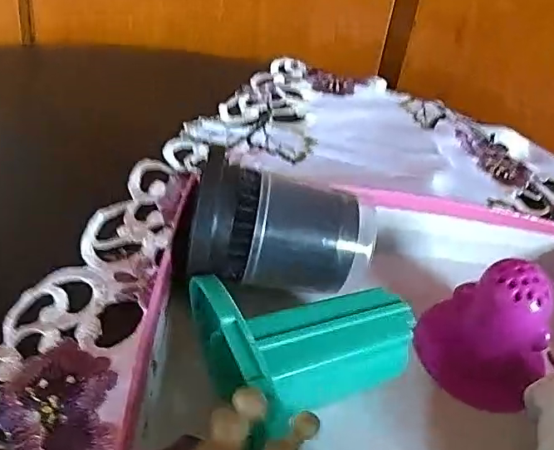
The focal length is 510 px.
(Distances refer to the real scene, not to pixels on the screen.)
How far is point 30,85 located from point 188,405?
0.34 meters

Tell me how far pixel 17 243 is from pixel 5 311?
0.04 metres

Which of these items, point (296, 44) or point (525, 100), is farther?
point (296, 44)

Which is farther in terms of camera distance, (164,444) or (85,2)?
(85,2)

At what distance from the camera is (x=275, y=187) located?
180 millimetres

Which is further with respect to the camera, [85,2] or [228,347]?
[85,2]

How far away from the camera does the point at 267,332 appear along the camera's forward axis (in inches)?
5.40

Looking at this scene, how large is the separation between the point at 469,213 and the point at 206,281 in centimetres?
12.8

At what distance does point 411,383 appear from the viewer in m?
0.17

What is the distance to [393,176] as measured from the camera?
28.6 cm

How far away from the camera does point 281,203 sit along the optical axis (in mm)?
176

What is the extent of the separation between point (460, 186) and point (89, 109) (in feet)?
0.82

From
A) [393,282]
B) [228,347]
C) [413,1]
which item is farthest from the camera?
[413,1]

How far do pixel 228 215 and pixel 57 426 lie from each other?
91 millimetres

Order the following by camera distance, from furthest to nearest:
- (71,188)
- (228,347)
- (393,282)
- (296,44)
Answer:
(296,44)
(71,188)
(393,282)
(228,347)

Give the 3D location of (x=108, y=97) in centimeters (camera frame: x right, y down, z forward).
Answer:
(-12.2, -10.0, 35.8)

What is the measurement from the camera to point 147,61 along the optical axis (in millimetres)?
422

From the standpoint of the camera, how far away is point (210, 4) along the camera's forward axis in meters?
0.45

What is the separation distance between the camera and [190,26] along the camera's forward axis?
1.524 ft

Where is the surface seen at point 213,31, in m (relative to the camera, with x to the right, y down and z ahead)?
(-0.059, -0.187, 0.462)

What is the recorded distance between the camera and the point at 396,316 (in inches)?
5.93

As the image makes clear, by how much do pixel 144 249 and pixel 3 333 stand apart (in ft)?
0.23

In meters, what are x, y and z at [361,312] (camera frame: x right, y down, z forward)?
(0.025, 0.026, 0.149)
